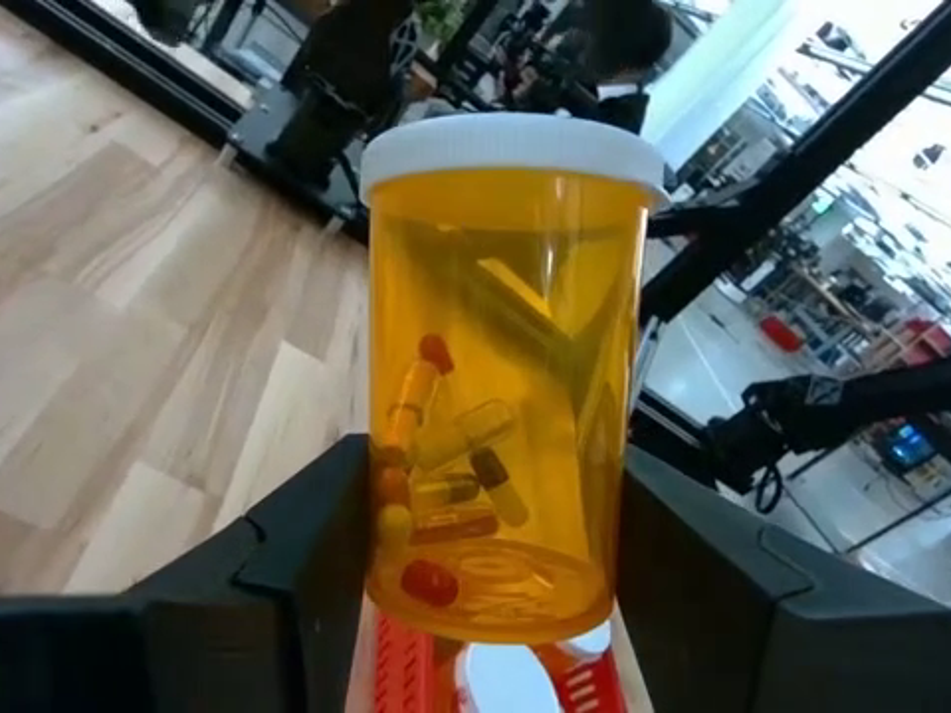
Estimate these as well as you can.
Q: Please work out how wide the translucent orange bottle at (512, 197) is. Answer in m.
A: 0.037 m
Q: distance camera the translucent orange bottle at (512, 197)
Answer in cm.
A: 8.2 cm
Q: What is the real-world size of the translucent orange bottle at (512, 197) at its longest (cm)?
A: 6.9 cm
